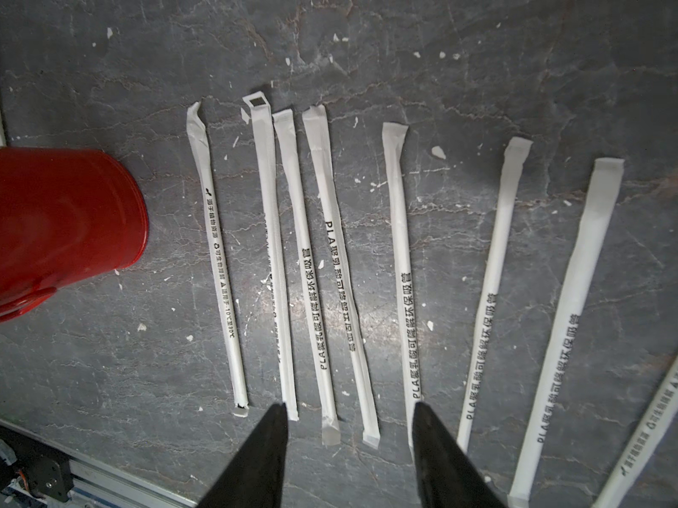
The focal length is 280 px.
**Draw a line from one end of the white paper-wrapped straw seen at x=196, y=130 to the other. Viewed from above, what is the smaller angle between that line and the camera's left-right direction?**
87 deg

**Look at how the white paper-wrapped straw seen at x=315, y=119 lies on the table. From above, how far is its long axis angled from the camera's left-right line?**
79 deg

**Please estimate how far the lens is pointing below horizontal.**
67 deg

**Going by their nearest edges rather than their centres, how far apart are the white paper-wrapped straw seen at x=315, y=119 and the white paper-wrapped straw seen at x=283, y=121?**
0.3 inches

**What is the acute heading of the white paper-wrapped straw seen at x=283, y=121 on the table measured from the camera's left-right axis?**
82 deg

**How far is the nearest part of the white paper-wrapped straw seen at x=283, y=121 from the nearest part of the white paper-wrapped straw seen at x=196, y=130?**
2.1 inches

